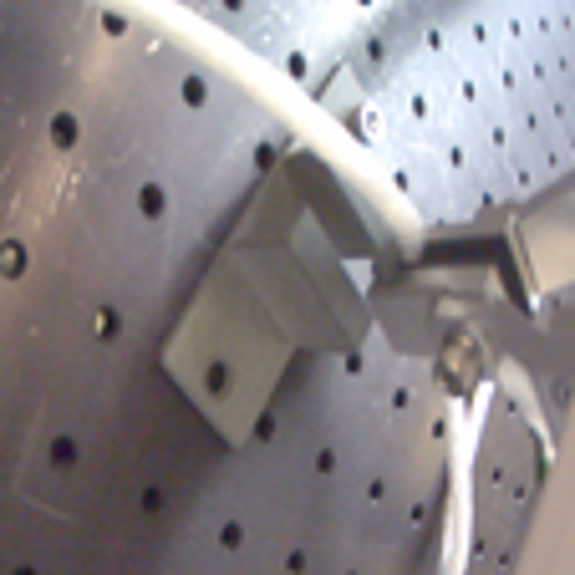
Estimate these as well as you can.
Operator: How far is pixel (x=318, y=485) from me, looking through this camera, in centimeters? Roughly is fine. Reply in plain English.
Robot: The range from the camera to pixel (x=318, y=485) is 16 centimeters.
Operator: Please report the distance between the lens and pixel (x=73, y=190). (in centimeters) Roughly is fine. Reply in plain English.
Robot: From where the picture was taken, pixel (x=73, y=190) is about 11 centimeters away.
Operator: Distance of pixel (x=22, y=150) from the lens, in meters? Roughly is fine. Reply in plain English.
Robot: The camera sees pixel (x=22, y=150) at a depth of 0.11 meters.
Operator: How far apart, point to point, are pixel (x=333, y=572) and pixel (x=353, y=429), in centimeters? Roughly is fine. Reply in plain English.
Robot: The distance from pixel (x=333, y=572) to pixel (x=353, y=429) is 4 centimeters.
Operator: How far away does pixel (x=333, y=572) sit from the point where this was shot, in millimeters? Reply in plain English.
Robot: The range from the camera to pixel (x=333, y=572) is 160 millimeters.
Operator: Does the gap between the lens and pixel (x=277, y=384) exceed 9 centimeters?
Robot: yep
